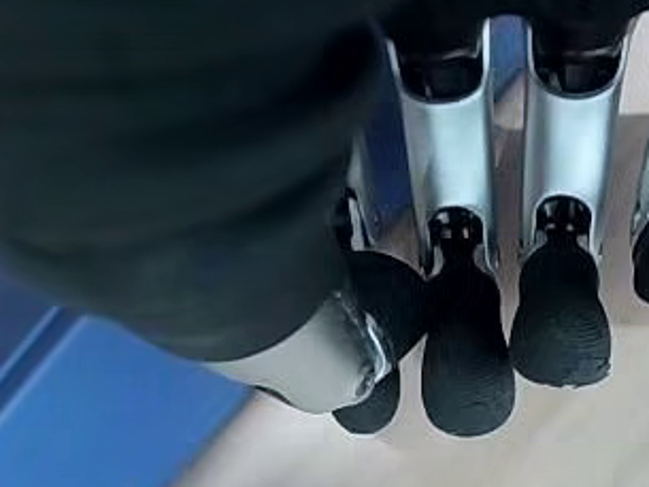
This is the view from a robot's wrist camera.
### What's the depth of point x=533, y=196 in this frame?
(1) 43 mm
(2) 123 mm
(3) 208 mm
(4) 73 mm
2

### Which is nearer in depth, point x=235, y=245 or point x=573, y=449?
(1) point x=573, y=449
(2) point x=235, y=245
2

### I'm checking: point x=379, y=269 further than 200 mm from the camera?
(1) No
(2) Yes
1

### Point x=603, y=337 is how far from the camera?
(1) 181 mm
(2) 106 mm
2

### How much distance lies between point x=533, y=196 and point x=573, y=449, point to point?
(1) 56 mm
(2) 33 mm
1

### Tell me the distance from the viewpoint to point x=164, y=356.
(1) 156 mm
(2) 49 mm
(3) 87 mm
1

